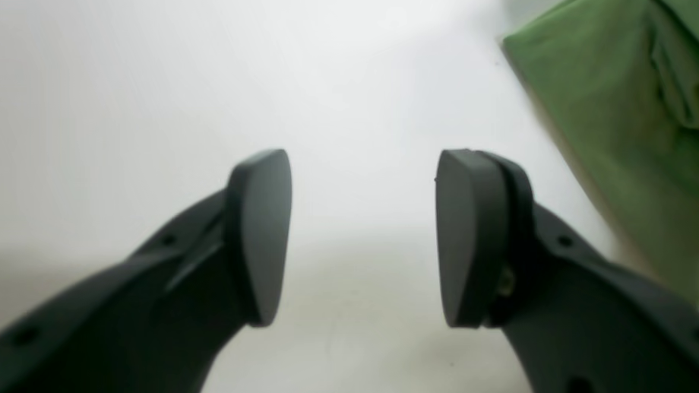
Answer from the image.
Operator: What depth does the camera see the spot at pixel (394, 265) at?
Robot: 8.4 in
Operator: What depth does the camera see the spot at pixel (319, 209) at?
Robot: 8.3 in
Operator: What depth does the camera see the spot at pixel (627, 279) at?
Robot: 2.6 in
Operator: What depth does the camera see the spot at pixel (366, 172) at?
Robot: 8.5 in
